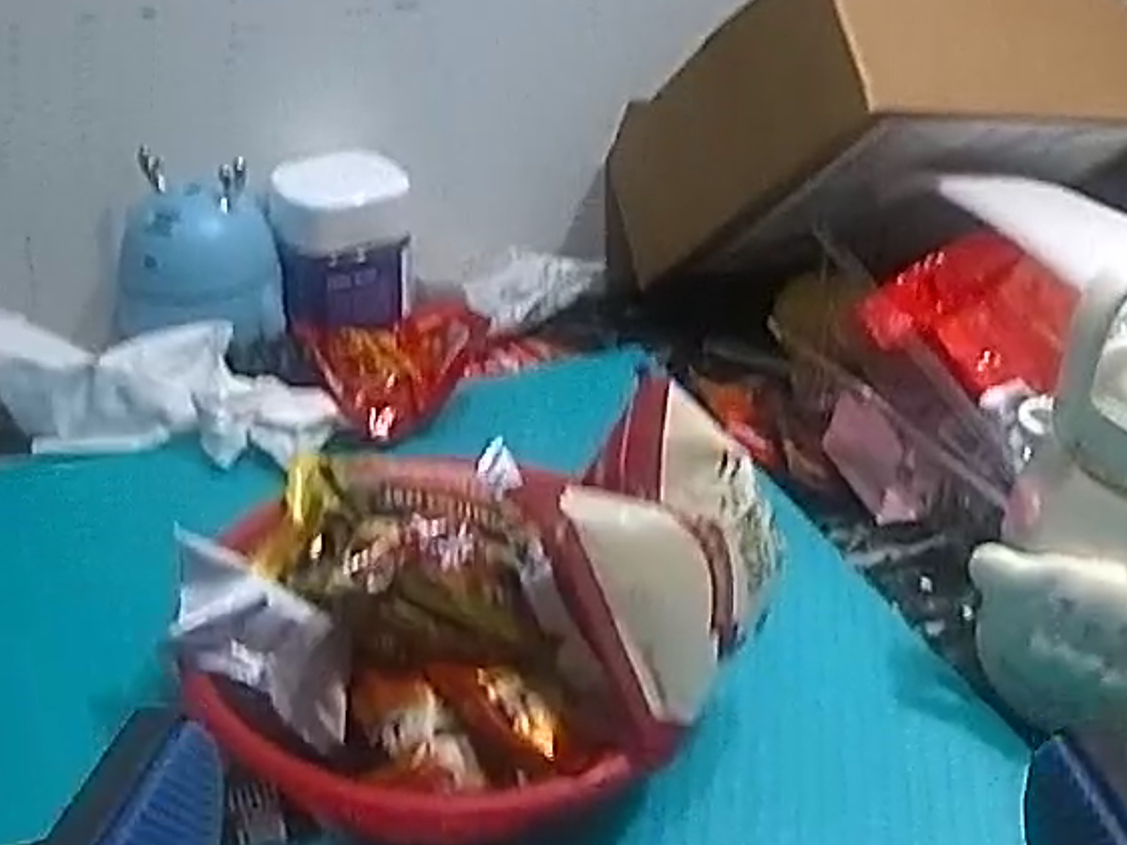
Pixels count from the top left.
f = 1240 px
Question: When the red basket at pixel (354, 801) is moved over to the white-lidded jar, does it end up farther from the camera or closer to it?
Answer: farther

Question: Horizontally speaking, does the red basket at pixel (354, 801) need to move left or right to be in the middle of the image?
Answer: right

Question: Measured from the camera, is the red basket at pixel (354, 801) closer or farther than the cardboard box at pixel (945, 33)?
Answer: closer

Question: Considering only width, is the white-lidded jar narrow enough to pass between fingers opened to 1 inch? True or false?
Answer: false

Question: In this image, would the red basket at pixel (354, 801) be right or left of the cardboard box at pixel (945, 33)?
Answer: left

